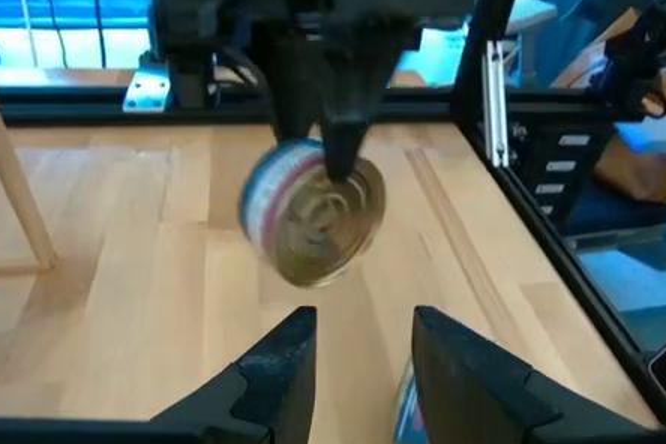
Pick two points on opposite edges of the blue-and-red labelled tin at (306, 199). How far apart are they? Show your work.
Actual span ≈ 7.6 cm
Opposite edges: (264, 157), (359, 252)
Span in pixels = √((359 − 264)² + (252 − 157)²) = 134 px
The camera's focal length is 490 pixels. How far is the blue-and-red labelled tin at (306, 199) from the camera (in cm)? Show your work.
Depth = focal length × actual span ÷ span in pixels = 490 × 7.6 ÷ 134 = 27.8 cm
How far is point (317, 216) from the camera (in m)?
0.263
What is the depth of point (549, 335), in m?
0.397
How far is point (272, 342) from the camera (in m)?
0.084
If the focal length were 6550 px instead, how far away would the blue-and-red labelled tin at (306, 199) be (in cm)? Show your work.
Depth = focal length × actual span ÷ span in pixels = 6550 × 7.6 ÷ 134 = 371.5 cm
